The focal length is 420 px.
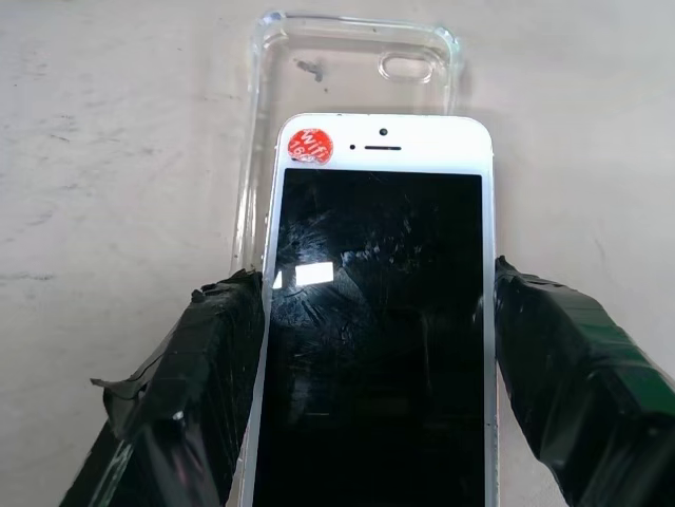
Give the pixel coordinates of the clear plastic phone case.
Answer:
(353, 63)

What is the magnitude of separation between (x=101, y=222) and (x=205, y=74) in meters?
0.047

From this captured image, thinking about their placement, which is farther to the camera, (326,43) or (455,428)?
(326,43)

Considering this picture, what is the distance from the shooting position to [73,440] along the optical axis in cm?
9.3

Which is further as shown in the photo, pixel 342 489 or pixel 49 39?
pixel 49 39

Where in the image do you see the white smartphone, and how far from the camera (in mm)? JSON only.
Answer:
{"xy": [379, 316], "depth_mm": 95}

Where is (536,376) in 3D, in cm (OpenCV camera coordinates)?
(3.7, 2.2, 7.5)

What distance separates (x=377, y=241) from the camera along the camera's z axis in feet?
0.323

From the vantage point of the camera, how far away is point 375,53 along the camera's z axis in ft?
0.377

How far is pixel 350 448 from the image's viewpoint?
0.291ft

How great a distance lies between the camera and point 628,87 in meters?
0.117

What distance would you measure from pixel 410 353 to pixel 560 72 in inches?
3.56

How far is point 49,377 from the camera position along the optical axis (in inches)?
3.76

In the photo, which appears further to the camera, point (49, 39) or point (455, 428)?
point (49, 39)

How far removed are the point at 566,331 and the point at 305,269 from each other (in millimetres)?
54

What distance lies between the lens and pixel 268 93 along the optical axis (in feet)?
0.365

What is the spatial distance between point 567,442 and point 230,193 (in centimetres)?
8.7

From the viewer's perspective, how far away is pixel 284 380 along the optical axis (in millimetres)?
93

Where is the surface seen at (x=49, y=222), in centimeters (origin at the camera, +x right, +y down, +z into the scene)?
(-6.9, -0.8, 10.2)
